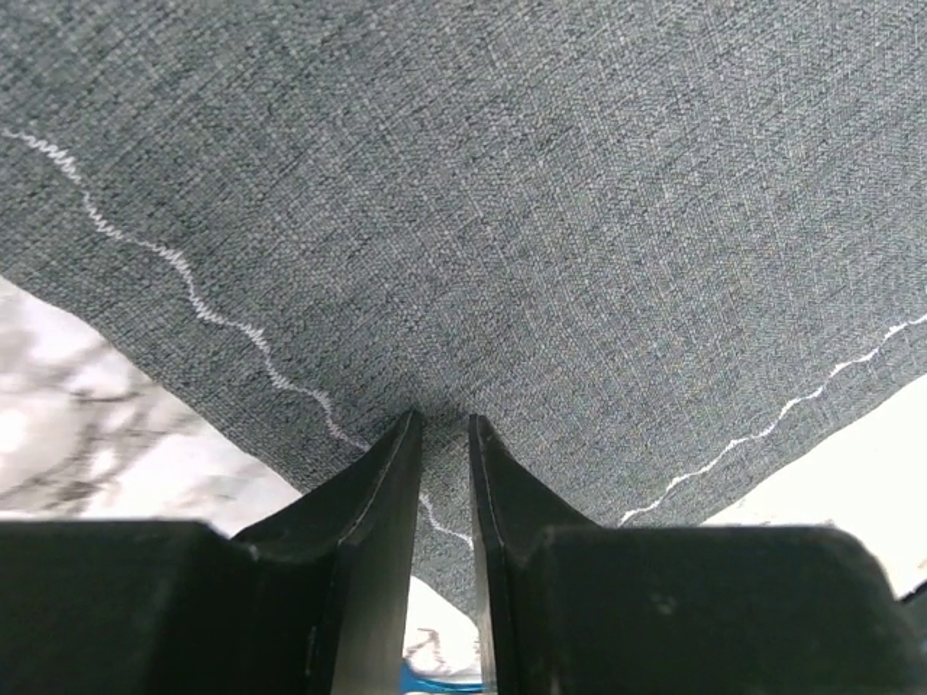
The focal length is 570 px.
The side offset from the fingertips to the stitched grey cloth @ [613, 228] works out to 4.3 cm to the right.
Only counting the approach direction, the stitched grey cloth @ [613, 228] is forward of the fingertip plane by 3.5 cm.
